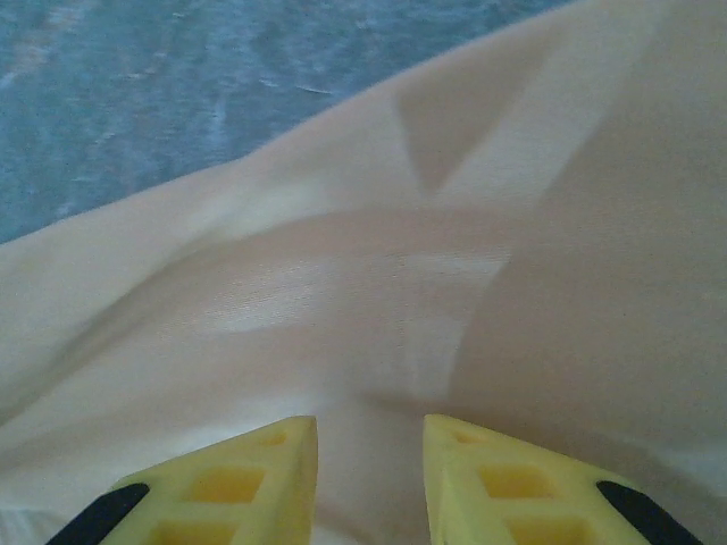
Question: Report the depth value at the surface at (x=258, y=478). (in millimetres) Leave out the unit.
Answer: 70

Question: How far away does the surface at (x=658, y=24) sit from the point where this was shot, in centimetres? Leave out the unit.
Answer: 6.7

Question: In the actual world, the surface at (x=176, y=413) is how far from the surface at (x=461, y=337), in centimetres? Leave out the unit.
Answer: 10.6

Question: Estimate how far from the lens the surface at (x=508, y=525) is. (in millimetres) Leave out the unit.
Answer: 57

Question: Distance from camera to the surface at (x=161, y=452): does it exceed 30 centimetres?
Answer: Nope

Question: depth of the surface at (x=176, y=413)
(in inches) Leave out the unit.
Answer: 5.8

